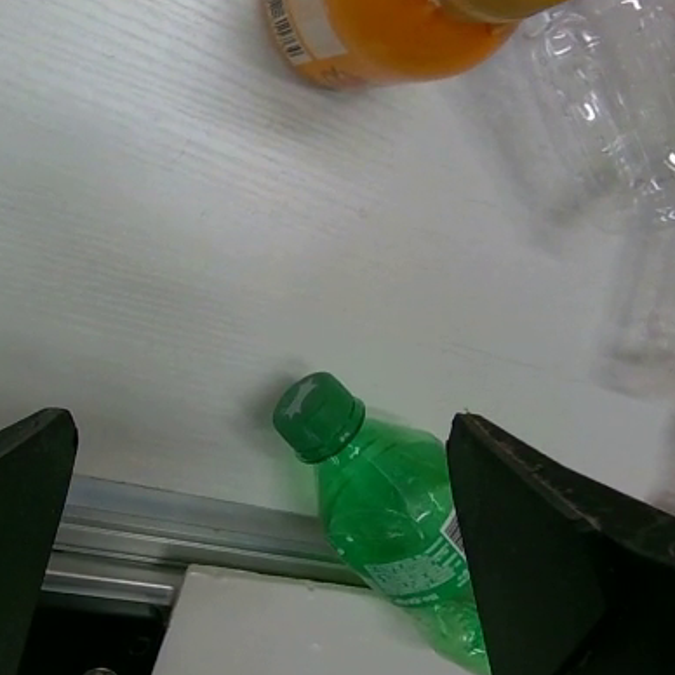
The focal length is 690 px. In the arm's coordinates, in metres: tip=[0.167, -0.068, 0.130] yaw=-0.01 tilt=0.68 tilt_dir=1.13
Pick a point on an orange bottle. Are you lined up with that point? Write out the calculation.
Orange bottle: at (371, 4)
Spot straight below the gripper: (168, 310)
Offset right in the picture ≈ 0.044 m
Offset up in the picture ≈ 0.094 m
Picture right, in the arm's axes = (cos(yaw), sin(yaw)) = (cos(-0.01), sin(-0.01)) = (1.000, -0.010)
Picture up, in the arm's axes = (-sin(yaw), cos(yaw)) = (0.010, 1.000)
Move = offset right × picture right + offset up × picture up = 0.044 × (1.000, -0.010) + 0.094 × (0.010, 1.000) = (0.045, 0.094) m
New position = tip + move = (0.167, -0.068) + (0.045, 0.094) = (0.212, 0.026) m
Distance to move = √(0.045² + 0.094²) = 0.104 m
Lined up (within 0.02 m)? 0.104 ≥ 0.02, so no
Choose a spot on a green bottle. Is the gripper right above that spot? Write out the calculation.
Green bottle: at (387, 507)
Spot straight below the gripper: (168, 310)
Offset right in the picture ≈ 0.070 m
Offset up in the picture ≈ -0.069 m
Picture right, in the arm's axes = (cos(yaw), sin(yaw)) = (cos(-0.01), sin(-0.01)) = (1.000, -0.010)
Picture up, in the arm's axes = (-sin(yaw), cos(yaw)) = (0.010, 1.000)
Move = offset right × picture right + offset up × picture up = 0.070 × (1.000, -0.010) + (-0.069) × (0.010, 1.000) = (0.069, -0.070) m
New position = tip + move = (0.167, -0.068) + (0.069, -0.070) = (0.236, -0.138) m
Distance to move = √(0.069² + (-0.070)²) = 0.098 m
Lined up (within 0.02 m)? 0.098 ≥ 0.02, so no
